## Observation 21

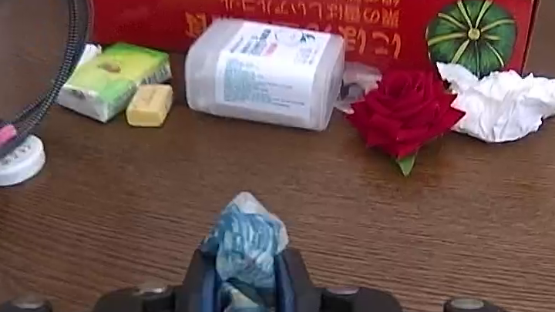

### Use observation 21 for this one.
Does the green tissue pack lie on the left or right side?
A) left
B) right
A

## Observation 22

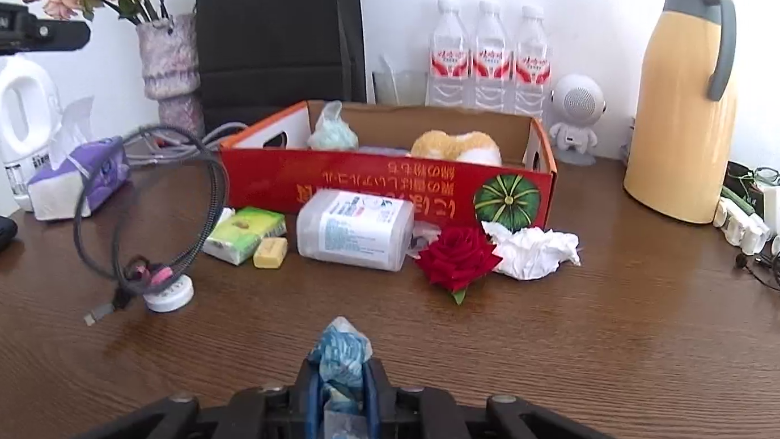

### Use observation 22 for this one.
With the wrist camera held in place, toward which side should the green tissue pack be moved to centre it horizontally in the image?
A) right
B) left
A

